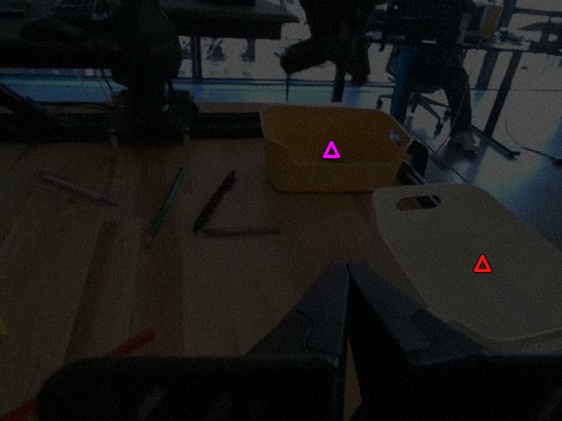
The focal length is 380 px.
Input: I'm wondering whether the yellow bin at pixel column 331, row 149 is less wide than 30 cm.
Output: Yes
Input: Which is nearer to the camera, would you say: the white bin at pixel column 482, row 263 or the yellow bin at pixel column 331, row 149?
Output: The white bin
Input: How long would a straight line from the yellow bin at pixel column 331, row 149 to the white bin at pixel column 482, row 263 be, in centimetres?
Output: 30 cm
